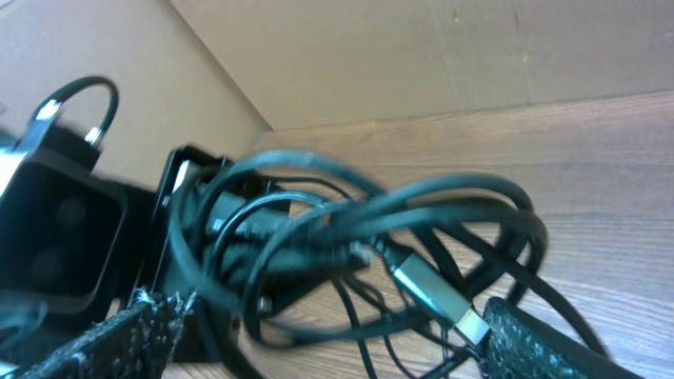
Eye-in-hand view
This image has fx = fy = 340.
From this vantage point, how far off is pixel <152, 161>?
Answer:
0.999 m
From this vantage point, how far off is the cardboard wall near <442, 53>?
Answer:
0.707 m
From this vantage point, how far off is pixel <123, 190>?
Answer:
0.136 m
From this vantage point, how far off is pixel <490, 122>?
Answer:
0.734 m
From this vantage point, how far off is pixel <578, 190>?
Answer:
0.545 m
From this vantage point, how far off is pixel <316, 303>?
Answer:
0.663 m
